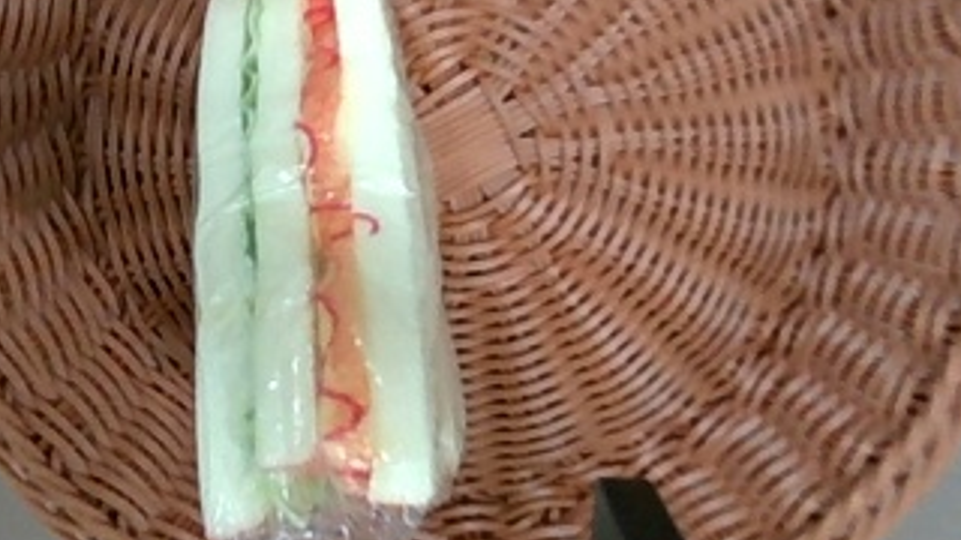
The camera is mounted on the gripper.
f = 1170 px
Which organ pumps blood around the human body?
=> the heart
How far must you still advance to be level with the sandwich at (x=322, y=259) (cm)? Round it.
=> 9 centimetres
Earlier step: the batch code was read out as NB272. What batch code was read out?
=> NB272
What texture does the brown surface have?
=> woven
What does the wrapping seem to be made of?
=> clear plastic
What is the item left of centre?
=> a wrapped sandwich
